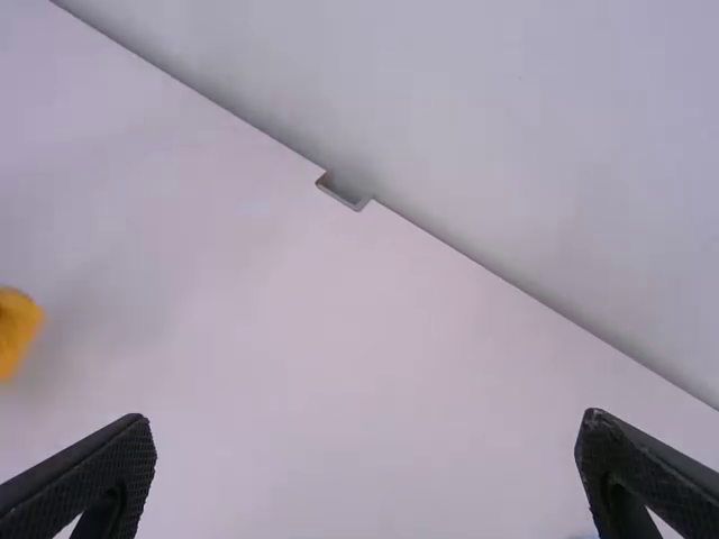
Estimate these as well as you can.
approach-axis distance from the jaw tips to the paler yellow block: 16 centimeters
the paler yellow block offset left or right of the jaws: left by 22 centimeters
